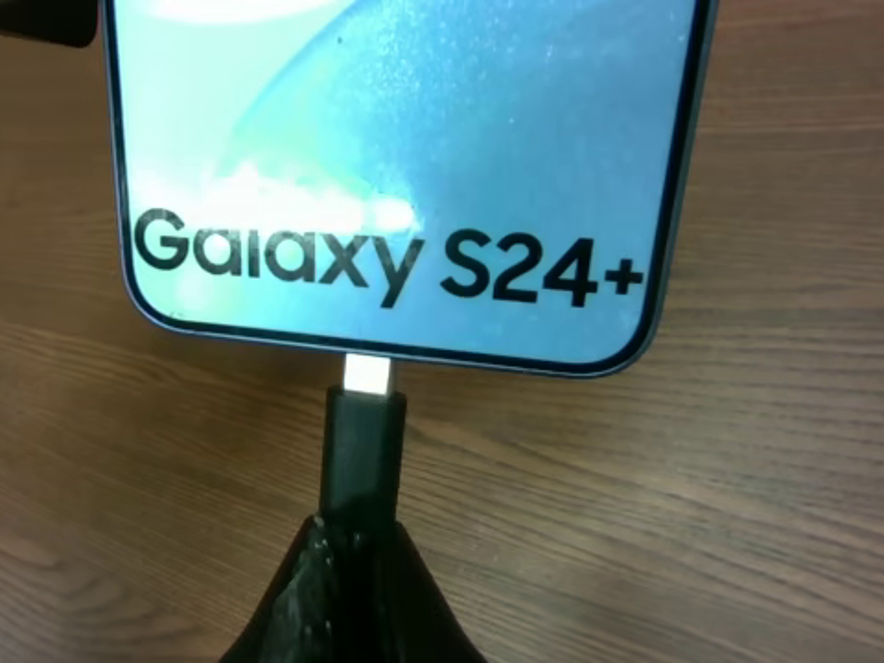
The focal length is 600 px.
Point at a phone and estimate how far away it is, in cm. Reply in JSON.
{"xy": [402, 159], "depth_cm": 7.5}
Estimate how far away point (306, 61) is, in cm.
7.4
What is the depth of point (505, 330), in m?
0.078
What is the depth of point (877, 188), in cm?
32.1
